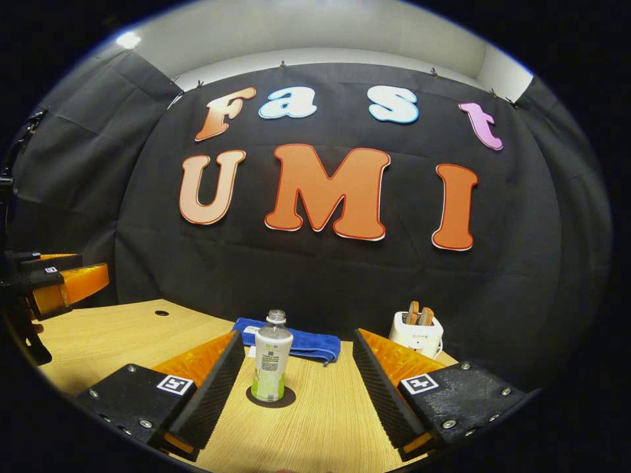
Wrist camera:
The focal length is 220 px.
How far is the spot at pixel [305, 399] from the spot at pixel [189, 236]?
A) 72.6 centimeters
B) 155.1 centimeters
A
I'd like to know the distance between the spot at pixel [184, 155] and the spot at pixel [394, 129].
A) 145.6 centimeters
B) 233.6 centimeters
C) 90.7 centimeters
C
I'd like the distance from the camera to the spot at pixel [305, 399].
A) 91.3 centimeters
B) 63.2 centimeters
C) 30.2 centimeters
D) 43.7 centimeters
C
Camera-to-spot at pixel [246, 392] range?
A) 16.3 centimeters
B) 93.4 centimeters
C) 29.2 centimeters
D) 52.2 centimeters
C
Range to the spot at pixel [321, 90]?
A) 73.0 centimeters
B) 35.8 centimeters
A
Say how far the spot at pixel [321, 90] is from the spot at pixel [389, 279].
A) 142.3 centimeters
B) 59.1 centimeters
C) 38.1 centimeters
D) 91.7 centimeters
D
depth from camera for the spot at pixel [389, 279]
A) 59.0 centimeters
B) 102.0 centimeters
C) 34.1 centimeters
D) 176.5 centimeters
A
